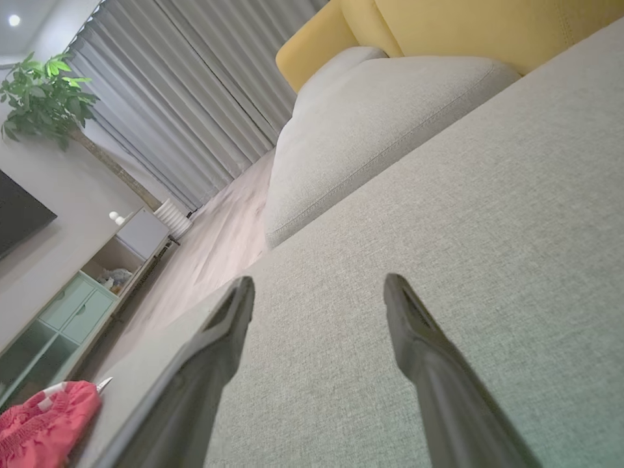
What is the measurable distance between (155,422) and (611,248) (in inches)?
8.14

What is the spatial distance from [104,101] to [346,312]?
426.9cm

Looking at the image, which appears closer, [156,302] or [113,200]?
[156,302]

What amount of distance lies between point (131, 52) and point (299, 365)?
4.060 m

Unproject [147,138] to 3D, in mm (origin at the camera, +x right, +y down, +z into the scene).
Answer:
(-1858, -1082, 3713)

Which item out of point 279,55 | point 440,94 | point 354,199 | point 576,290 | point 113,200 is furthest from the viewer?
point 113,200

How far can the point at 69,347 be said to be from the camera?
191.4 centimetres

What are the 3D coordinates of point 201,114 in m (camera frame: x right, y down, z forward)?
(-1.204, -1.298, 3.590)

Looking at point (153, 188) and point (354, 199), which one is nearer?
point (354, 199)

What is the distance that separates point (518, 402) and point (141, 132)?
425.7 cm

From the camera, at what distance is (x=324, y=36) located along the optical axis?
2504mm

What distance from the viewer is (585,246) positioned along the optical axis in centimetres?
16.4

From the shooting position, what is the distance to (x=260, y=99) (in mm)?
3526

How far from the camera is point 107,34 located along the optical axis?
3247 mm

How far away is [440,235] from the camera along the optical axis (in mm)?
237

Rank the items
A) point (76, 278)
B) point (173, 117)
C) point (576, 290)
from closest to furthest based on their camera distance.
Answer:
1. point (576, 290)
2. point (76, 278)
3. point (173, 117)

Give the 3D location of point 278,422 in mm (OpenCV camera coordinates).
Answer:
(-23, 126, 205)

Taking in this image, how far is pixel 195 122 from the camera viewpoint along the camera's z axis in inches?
143.17

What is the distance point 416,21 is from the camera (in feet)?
3.216

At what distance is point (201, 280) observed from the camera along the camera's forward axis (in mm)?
1891

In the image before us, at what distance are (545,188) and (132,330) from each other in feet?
7.824

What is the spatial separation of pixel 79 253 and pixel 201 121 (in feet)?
6.089
